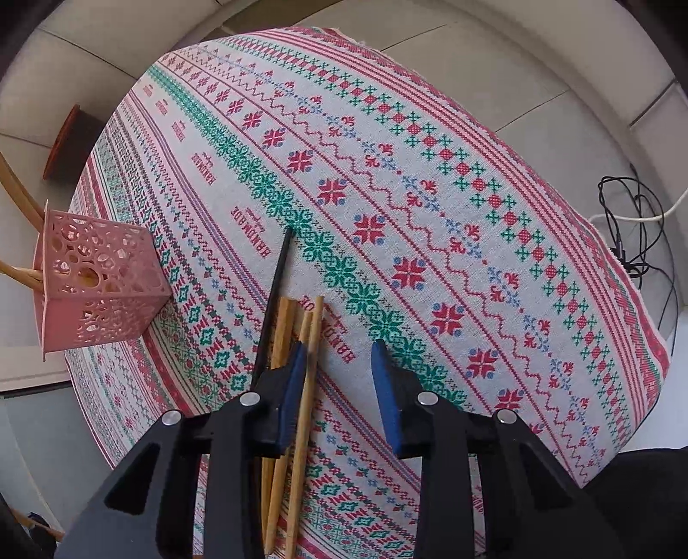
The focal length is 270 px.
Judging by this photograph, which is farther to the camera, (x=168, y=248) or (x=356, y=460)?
(x=168, y=248)

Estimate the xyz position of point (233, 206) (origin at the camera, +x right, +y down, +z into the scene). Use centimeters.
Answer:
(-6.6, -4.8, 15.2)

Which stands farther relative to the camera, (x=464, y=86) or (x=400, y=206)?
(x=464, y=86)

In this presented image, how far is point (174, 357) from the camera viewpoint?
167 millimetres

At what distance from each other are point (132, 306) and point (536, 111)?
63.5 centimetres

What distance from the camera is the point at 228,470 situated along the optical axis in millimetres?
49

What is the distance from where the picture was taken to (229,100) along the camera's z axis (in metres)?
0.159

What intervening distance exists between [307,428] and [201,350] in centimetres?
8.6

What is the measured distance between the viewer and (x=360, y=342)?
0.421 feet

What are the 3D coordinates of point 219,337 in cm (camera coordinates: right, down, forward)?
(-7.5, 3.3, 15.2)

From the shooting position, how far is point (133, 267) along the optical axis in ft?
0.470

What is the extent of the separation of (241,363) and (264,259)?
0.064 meters

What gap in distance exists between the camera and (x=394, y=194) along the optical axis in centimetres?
12.4

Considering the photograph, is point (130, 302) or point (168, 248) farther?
point (168, 248)

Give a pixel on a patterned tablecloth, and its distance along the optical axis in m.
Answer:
(387, 206), 0.125 m

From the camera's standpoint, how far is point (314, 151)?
13.7cm

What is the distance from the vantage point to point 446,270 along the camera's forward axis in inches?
4.60

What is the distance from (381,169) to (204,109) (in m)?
0.168
